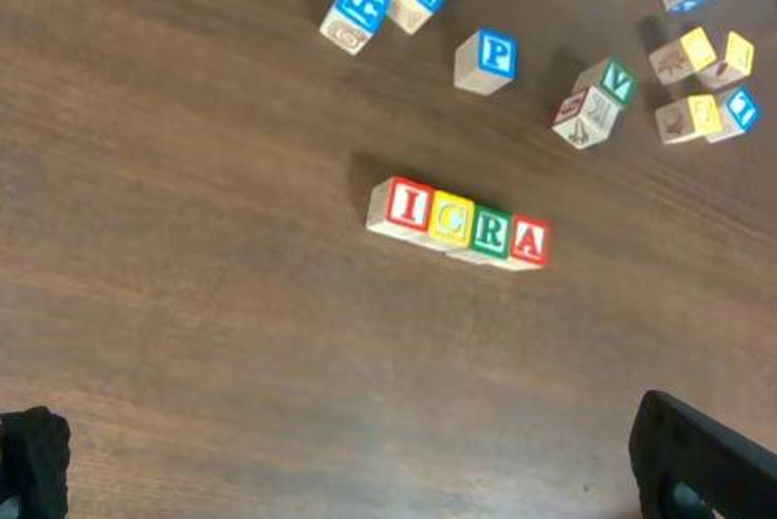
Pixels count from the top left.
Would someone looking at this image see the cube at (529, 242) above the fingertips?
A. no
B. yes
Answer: B
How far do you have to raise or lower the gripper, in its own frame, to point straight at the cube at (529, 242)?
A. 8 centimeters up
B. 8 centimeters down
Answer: B
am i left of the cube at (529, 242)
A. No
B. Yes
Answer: B
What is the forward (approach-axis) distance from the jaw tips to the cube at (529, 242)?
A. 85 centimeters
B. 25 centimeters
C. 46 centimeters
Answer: B
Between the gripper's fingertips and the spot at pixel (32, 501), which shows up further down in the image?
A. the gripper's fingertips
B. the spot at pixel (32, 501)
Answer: B
